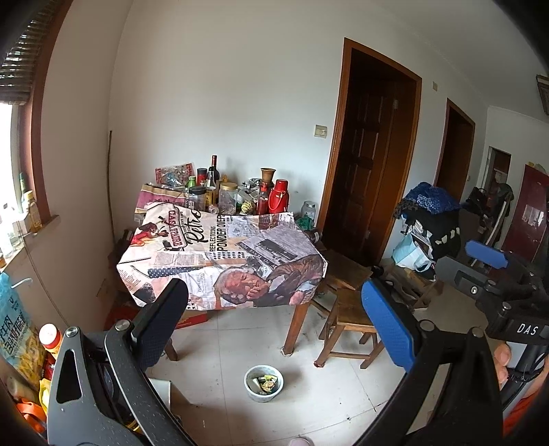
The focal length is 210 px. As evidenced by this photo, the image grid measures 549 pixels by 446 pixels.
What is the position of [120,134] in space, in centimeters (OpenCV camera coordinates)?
(-95.9, -53.7, 97.1)

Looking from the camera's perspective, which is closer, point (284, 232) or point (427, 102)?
point (284, 232)

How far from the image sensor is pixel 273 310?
140.5 centimetres

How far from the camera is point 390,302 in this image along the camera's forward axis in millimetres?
87

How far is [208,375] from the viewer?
2.847ft

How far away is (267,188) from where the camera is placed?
1102 millimetres

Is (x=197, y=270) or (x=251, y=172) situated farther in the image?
(x=251, y=172)

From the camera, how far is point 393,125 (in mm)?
1617

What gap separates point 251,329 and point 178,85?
1581 mm

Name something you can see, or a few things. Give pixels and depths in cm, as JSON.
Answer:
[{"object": "small white bin", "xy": [263, 383], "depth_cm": 79.7}, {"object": "red flask", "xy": [279, 201], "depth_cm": 106.0}, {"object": "table", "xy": [220, 254], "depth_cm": 73.9}, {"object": "wooden stool", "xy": [350, 319], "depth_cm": 84.6}]

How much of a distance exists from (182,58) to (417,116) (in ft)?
6.154

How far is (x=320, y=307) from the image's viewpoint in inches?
50.45

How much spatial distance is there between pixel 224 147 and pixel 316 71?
31.05 inches

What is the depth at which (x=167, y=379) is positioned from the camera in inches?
30.35

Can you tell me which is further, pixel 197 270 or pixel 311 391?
pixel 311 391

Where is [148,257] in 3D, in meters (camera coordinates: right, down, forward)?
(-0.453, 0.130, 0.648)

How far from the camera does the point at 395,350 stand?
7.2 cm

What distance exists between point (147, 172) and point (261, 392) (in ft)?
4.565
